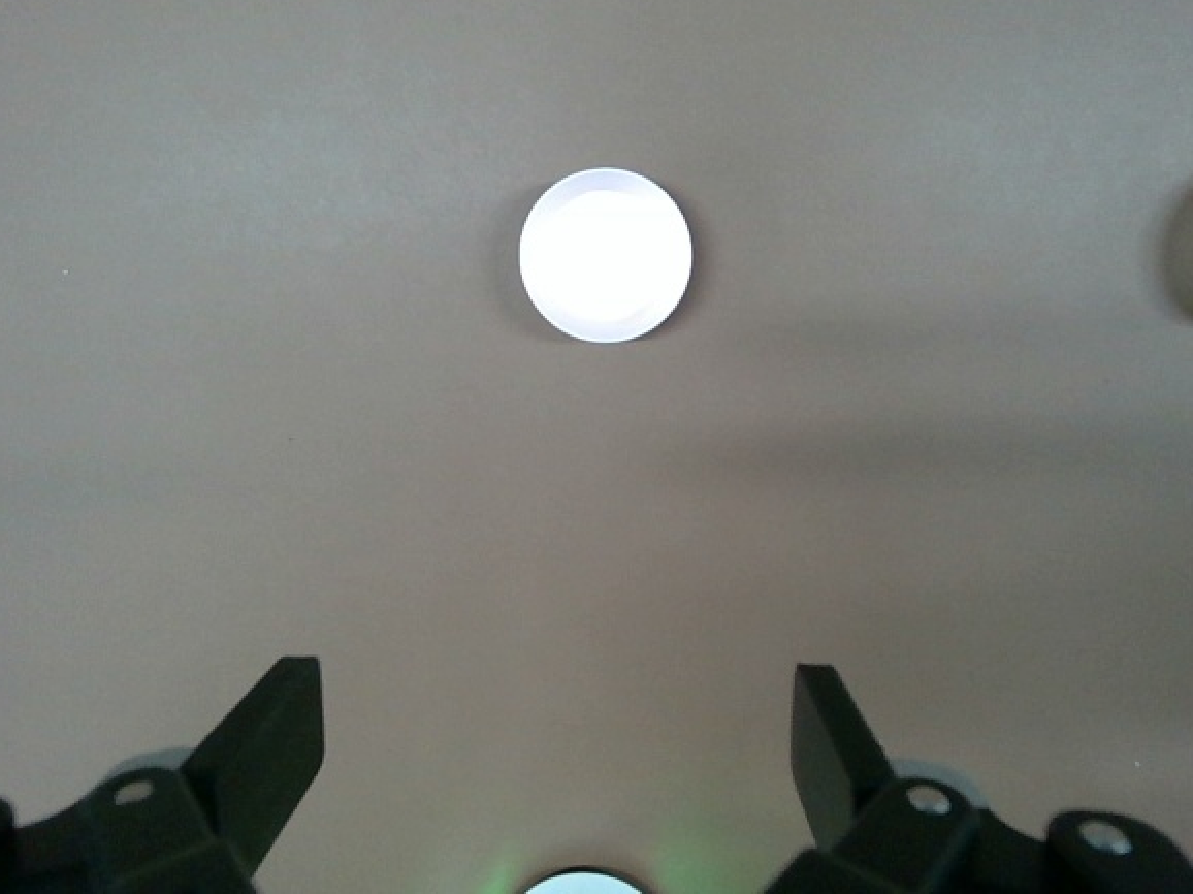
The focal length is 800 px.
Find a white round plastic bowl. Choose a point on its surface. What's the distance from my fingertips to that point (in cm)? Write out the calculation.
Where the fingertips would meet: at (558, 709), depth ~ 16.4 cm
White round plastic bowl: at (605, 242), depth ~ 58.6 cm
Forward = object depth - fingertip depth = 58.6 - 16.4 = 42.2 cm
Right of the fingertips ~ 0.8 cm
Down from the fingertips ~ -18.3 cm
Straight-line distance = sqrt(forward**2 + right**2 + down**2) = sqrt(42.2**2 + 0.8**2 + (-18.3)**2) = 46.0 cm
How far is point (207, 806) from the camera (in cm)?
11.5
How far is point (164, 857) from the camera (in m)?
0.092
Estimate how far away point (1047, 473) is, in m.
0.618
